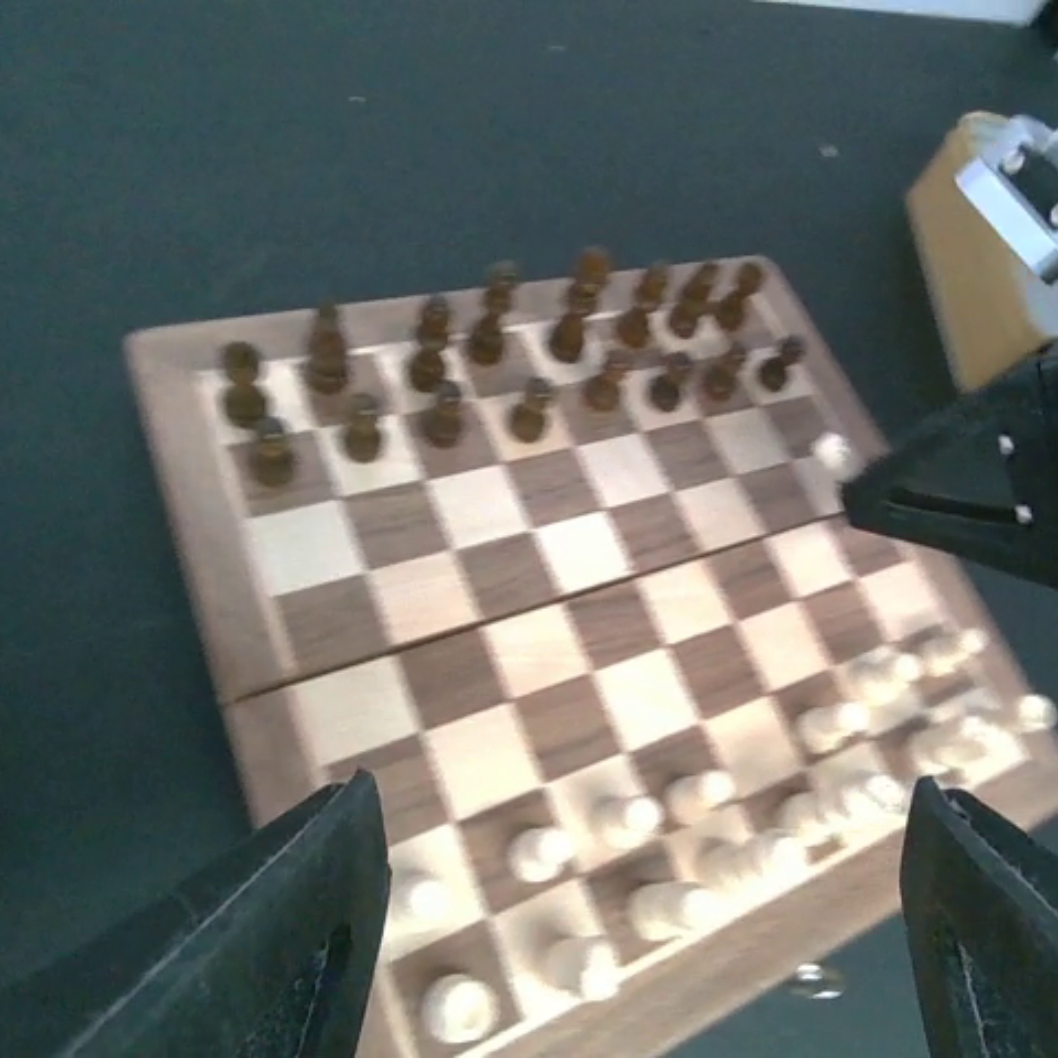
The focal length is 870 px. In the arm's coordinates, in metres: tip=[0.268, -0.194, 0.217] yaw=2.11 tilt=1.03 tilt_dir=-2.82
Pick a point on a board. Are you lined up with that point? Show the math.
Board: at (587, 616)
Spot straight below the gripper: (439, 963)
Error right in the image ≈ 0.038 m
Error up in the image ≈ 0.114 m
Image right, in the arm's axes = (cos(yaw), sin(yaw)) = (cos(2.11), sin(2.11)) = (-0.513, 0.858)
Image up, in the arm's axes = (-sin(yaw), cos(yaw)) = (-0.858, -0.513)
Move = error right × image right + error up × image up = 0.038 × (-0.513, 0.858) + 0.114 × (-0.858, -0.513) = (-0.117, -0.026) m
Target = tip + move = (0.268, -0.194) + (-0.117, -0.026) = (0.151, -0.220) m
Distance to move = √((-0.117)² + (-0.026)²) = 0.120 m
Lined up (within 0.02 m)? 0.120 ≥ 0.02, so no
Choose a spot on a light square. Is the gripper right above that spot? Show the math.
Light square: at (303, 545)
Spot straight below the gripper: (439, 963)
Error right in the image ≈ -0.061 m
Error up in the image ≈ 0.124 m
Image right, in the arm's axes = (cos(yaw), sin(yaw)) = (cos(2.11), sin(2.11)) = (-0.513, 0.858)
Image up, in the arm's axes = (-sin(yaw), cos(yaw)) = (-0.858, -0.513)
Move = error right × image right + error up × image up = -0.061 × (-0.513, 0.858) + 0.124 × (-0.858, -0.513) = (-0.075, -0.116) m
Target = tip + move = (0.268, -0.194) + (-0.075, -0.116) = (0.193, -0.310) m
Distance to move = √((-0.075)² + (-0.116)²) = 0.138 m
Lined up (within 0.02 m)? 0.138 ≥ 0.02, so no
